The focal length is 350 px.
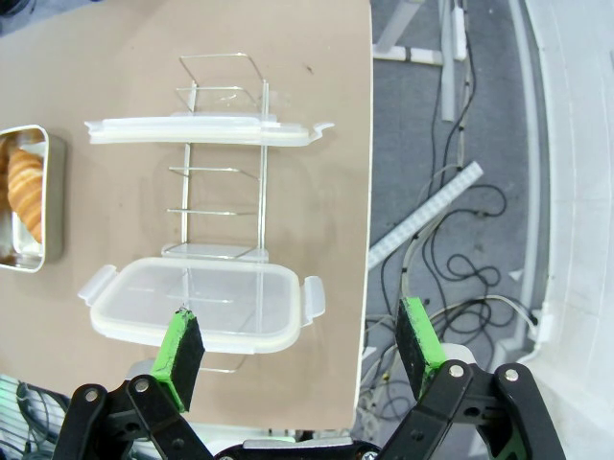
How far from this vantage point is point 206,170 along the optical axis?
385 millimetres

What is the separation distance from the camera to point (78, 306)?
0.400m

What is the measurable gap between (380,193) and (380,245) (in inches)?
7.82

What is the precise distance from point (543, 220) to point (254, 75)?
1377 mm

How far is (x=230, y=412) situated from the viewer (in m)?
0.418

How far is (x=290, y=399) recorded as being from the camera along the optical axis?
0.416 m

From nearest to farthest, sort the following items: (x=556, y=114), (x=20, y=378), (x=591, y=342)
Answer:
1. (x=20, y=378)
2. (x=591, y=342)
3. (x=556, y=114)

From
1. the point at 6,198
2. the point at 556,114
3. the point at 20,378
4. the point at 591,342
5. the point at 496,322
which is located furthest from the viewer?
the point at 496,322

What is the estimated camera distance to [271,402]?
416mm

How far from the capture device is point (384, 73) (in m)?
1.236

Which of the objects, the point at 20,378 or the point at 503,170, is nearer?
the point at 20,378

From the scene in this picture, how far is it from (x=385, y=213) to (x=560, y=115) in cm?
86.6

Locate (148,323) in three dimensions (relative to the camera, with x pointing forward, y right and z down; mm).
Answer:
(253, -126, 69)

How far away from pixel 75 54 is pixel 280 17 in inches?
11.60

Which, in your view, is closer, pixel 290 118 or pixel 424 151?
pixel 290 118

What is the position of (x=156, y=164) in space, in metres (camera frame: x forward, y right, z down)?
(0.384, -0.179, -0.086)

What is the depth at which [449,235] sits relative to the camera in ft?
4.273

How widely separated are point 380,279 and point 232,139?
1162 millimetres

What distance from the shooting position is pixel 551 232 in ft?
3.972

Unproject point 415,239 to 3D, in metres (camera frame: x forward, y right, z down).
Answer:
(1.304, 0.419, 0.010)

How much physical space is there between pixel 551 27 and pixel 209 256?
160.3cm

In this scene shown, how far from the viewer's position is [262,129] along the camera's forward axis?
0.228 metres
